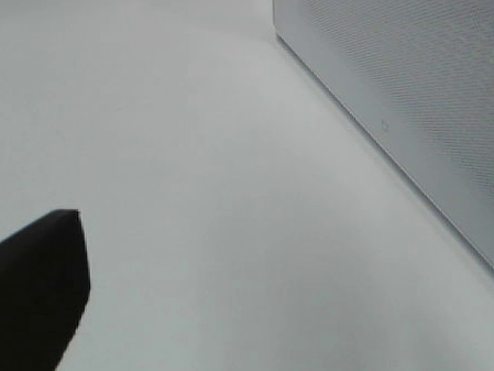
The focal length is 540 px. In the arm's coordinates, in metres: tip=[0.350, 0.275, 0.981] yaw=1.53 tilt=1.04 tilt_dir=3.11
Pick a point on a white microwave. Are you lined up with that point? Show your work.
White microwave: at (473, 6)
Where the gripper would land, going straight down: below the image
Gap right in the image: about 0.088 m
Gap up in the image: about 0.172 m
Image right, in the arm's axes = (cos(yaw), sin(yaw)) = (cos(1.53), sin(1.53)) = (0.041, 0.999)
Image up, in the arm's axes = (-sin(yaw), cos(yaw)) = (-0.999, 0.041)
Move = gap right * image right + gap up * image up = 0.088 * (0.041, 0.999) + 0.172 * (-0.999, 0.041) = (-0.168, 0.095) m
New position = tip + move = (0.350, 0.275) + (-0.168, 0.095) = (0.182, 0.370) m
Distance to move = sqrt((-0.168)^2 + 0.095^2) = 0.193 m
Lined up (within 0.02 m)? 0.193 >= 0.02, so no
